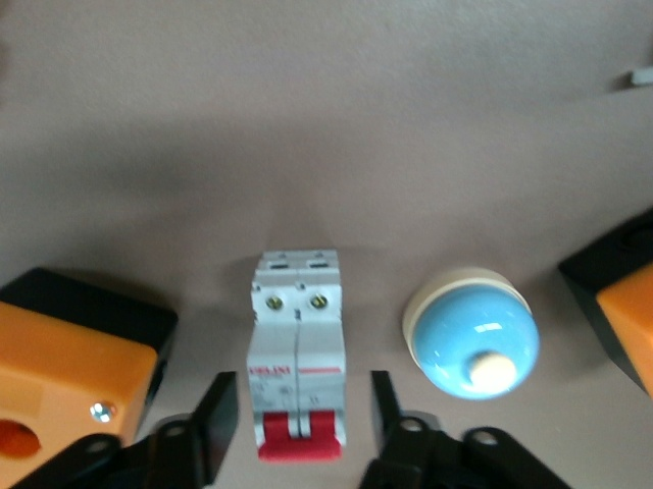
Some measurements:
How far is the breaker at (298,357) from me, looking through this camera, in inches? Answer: The breaker at (298,357) sits about 5.8 in away.
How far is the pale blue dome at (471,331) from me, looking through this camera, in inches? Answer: The pale blue dome at (471,331) sits about 6.8 in away.
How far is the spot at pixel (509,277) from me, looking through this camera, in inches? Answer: The spot at pixel (509,277) sits about 7.9 in away.
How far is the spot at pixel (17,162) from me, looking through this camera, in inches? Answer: The spot at pixel (17,162) sits about 6.9 in away.
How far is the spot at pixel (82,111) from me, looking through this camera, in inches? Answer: The spot at pixel (82,111) sits about 6.6 in away.
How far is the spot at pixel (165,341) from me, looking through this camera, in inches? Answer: The spot at pixel (165,341) sits about 7.5 in away.
